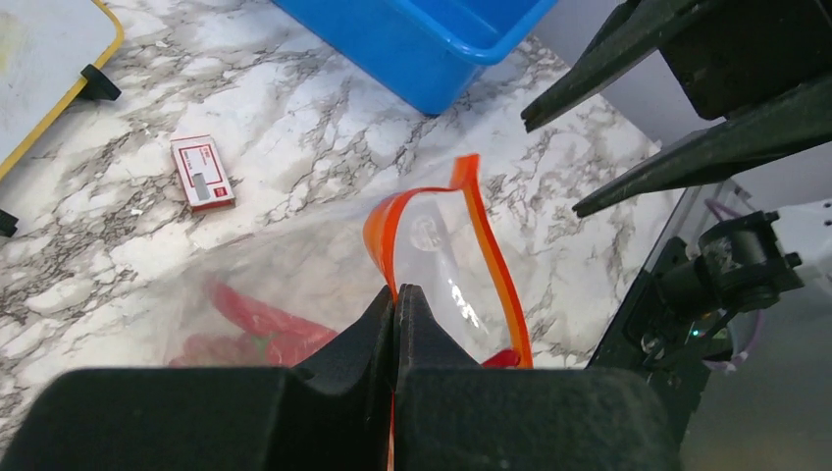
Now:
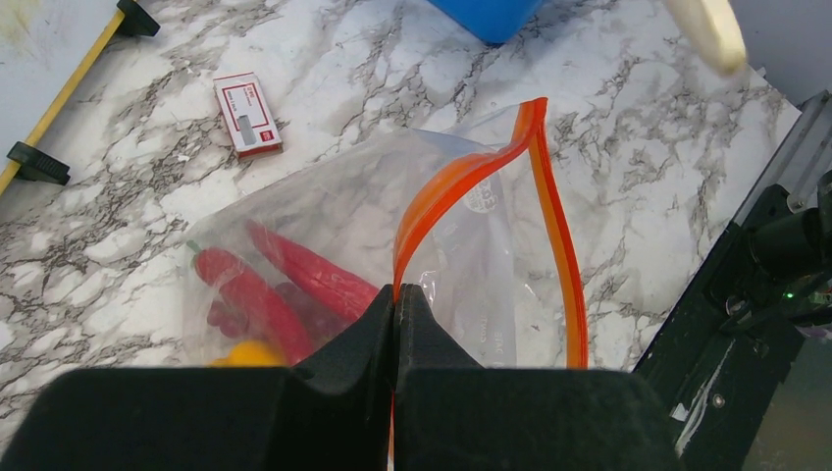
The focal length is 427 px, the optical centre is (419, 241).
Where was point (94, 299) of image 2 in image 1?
[32, 350]
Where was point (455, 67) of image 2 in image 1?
[397, 134]
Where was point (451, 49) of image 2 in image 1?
[393, 118]
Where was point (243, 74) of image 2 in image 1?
[200, 136]
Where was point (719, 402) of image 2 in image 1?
hidden
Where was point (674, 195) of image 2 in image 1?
[592, 246]
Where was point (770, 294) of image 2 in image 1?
[678, 332]
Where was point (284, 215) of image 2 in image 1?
[235, 265]
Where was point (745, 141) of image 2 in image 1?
[648, 200]
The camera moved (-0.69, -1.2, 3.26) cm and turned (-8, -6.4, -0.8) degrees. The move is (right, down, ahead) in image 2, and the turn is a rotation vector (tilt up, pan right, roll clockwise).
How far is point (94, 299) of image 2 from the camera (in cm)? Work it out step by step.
In image 1: (32, 350)
Lens distortion: small
Corrected for the turn = (32, 350) rotated by (8, 6.4, 0.8) degrees = (118, 277)
Shift in x = 118 - 94 = 24 px
Pixels from centre = 118 - 419 = -301 px
Depth = (focal length * move right - pixels from centre * move ahead) / shift = (427 * (-0.69) - (-301) * 3.26) / 24 = (-294.63 - (-981.26)) / 24 = 686.63 / 24 = 28.6 cm
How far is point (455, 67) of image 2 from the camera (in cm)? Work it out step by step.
In image 1: (397, 134)
Lens distortion: small
Corrected for the turn = (397, 134) rotated by (8, 6.4, 0.8) degrees = (447, 68)
Shift in x = 447 - 455 = -8 px, too small to triangulate
Depth ~ 44.5 cm
